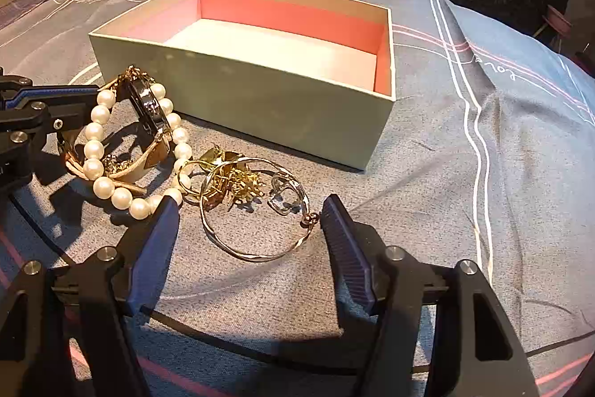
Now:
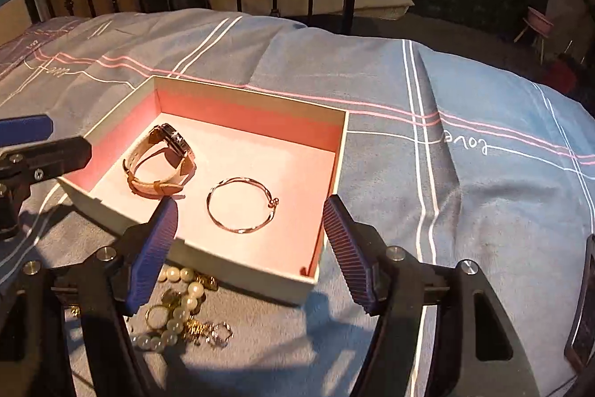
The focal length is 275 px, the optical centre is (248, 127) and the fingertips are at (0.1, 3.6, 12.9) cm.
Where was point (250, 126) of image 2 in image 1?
[292, 26]
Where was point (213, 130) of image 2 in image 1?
[254, 29]
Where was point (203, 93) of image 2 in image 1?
out of view
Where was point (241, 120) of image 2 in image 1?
[284, 20]
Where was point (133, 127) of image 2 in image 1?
[171, 22]
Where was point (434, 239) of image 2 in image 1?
[480, 133]
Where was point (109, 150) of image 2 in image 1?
[147, 35]
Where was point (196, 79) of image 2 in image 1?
out of view
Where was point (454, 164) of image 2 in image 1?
[488, 76]
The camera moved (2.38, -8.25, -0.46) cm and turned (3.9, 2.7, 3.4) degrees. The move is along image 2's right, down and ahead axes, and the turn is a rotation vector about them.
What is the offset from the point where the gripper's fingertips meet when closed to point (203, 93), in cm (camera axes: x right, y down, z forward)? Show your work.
Same point in image 1: out of view, so can't triangulate
Estimated depth ≈ 26.2 cm
Right of the camera ≈ -4.3 cm
Down from the camera ≈ -3.4 cm
Offset = (right, down, depth) - fingertips = (-4.3, -3.4, 26.2) - (0.1, 3.6, 12.9) = (-4.4, -7.0, 13.3) cm
Between the fingers? no
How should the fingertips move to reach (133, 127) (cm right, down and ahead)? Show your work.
Same point in image 1: (171, 22)
Lens distortion: too large to triangulate
Estimated depth ≈ 25.9 cm
Right of the camera ≈ -11.5 cm
Down from the camera ≈ -0.1 cm
Offset = (right, down, depth) - fingertips = (-11.5, -0.1, 25.9) - (0.1, 3.6, 12.9) = (-11.6, -3.7, 13.0) cm
Between the fingers? no
